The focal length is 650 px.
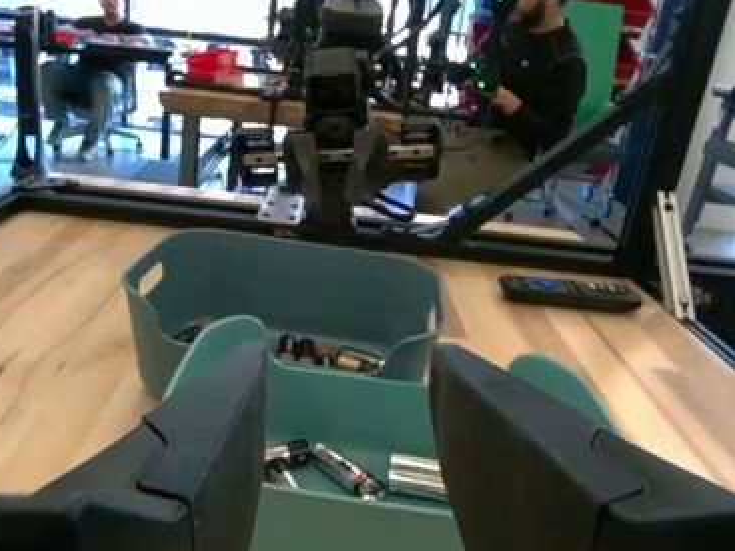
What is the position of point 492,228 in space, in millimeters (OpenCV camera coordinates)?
(149, -58, 811)

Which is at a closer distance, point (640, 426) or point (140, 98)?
point (640, 426)

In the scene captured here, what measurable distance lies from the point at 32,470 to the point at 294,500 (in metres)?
0.14

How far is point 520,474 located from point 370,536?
202mm

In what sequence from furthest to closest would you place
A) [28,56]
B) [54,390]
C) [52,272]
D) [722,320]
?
1. [28,56]
2. [722,320]
3. [52,272]
4. [54,390]

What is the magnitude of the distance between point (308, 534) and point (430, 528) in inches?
1.88

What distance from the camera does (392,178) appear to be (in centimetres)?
58.0

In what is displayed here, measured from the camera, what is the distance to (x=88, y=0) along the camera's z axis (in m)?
3.25

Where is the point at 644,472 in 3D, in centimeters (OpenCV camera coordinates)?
(2.7, 1.9, 6.7)

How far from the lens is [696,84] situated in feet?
2.28

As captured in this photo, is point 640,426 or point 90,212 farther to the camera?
point 90,212

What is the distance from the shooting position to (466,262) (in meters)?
0.70

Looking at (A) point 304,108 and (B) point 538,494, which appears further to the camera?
(A) point 304,108

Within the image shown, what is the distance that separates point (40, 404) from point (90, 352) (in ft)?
0.20

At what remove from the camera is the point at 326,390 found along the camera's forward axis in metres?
0.38

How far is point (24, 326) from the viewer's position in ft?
1.36

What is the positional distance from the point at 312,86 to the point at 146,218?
25.3 centimetres

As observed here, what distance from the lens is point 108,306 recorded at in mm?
459

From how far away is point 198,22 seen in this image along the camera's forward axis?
330.1 cm

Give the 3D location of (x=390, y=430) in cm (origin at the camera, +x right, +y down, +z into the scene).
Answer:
(1.2, 9.0, 38.2)

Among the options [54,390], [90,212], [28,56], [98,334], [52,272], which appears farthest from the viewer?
[28,56]

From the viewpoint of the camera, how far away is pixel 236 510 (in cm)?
7.7
